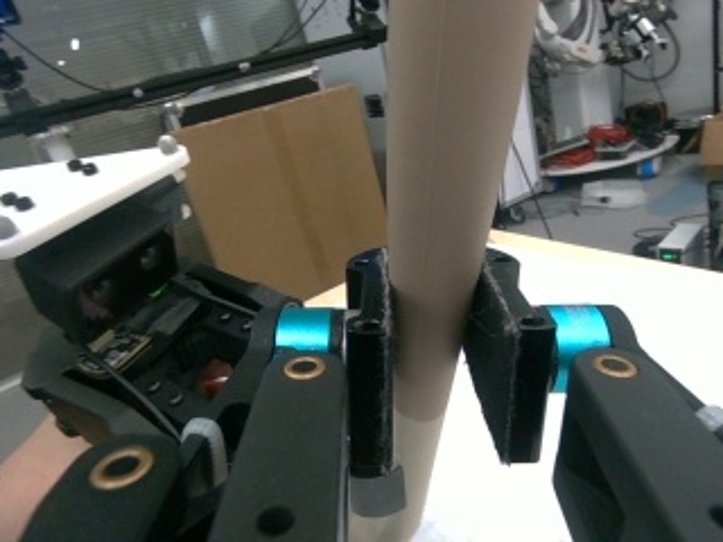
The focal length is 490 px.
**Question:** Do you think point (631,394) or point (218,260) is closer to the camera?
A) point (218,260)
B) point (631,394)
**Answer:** B

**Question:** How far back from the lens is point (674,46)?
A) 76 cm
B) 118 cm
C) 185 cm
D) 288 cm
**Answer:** D

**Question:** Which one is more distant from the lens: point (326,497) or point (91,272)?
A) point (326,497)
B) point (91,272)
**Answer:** B

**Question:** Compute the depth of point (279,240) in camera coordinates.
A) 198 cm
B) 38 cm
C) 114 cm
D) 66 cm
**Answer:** A

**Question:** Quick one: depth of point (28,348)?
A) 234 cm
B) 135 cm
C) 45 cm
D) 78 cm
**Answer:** A

